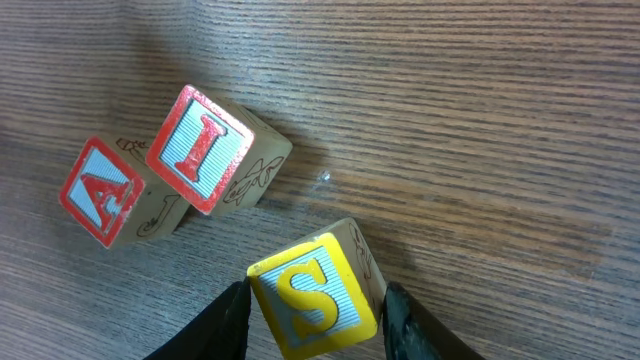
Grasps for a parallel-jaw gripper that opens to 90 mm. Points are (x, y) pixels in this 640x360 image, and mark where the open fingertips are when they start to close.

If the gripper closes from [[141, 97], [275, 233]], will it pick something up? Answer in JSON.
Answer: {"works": true}

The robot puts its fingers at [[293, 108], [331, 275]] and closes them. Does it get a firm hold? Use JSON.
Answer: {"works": false, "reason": "slips"}

